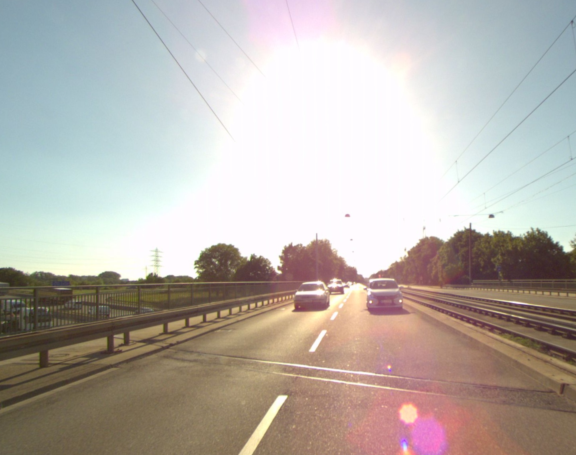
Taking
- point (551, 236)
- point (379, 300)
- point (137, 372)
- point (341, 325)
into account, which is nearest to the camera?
point (137, 372)

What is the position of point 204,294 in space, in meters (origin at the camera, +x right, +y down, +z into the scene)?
(-4.55, 3.85, 21.90)

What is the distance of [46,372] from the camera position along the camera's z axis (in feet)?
24.2

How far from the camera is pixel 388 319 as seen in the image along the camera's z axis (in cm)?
1279

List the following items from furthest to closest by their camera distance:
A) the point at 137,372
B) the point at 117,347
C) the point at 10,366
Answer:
the point at 117,347 > the point at 137,372 > the point at 10,366

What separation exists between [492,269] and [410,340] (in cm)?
5560

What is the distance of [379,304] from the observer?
16952mm

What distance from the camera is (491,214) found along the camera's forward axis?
105ft

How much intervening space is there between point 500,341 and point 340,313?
9929mm

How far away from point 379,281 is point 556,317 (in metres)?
9.37

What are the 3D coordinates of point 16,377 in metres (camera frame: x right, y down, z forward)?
(-4.54, 2.63, 7.09)

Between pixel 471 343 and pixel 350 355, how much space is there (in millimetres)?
2670

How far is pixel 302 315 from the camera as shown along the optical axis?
1651cm

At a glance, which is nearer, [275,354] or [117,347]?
[275,354]

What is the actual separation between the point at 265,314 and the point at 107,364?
1051 cm

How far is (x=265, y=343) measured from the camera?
9503 mm

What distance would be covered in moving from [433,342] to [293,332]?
4.67m

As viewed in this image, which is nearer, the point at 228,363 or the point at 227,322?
the point at 228,363

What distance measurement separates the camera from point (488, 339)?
23.3 feet

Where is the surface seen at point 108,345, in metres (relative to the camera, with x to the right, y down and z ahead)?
(-3.62, 2.50, 8.29)

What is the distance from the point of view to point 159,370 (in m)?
7.53

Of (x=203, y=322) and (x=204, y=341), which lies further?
(x=203, y=322)

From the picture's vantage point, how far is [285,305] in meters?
22.7
